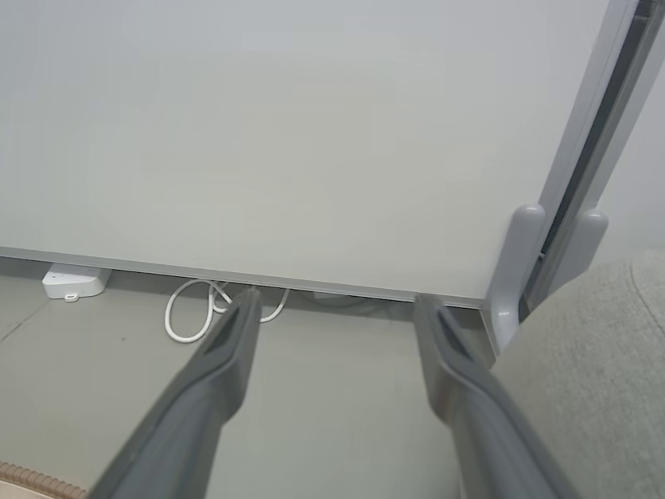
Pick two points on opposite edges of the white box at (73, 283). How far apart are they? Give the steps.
Real size: about 10.1 cm
Opposite edges: (42, 280), (104, 287)
Size in pixels = sqrt((104 - 42)^2 + (287 - 280)^2) = 62 px
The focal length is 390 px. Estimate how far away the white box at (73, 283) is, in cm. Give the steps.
Depth = focal length * real size / size in pixels = 390 * 10.1 / 62 = 63.5 cm
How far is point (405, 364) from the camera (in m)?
0.595
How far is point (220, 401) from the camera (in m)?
0.080
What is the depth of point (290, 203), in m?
0.539
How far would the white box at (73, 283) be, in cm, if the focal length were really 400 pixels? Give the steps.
Depth = focal length * real size / size in pixels = 400 * 10.1 / 62 = 65.2 cm
